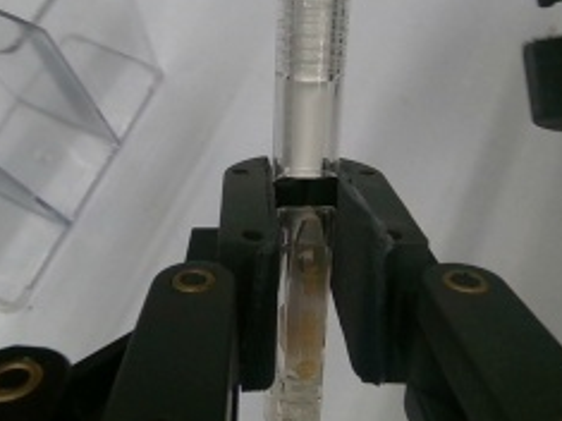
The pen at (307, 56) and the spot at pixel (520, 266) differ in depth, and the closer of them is the pen at (307, 56).
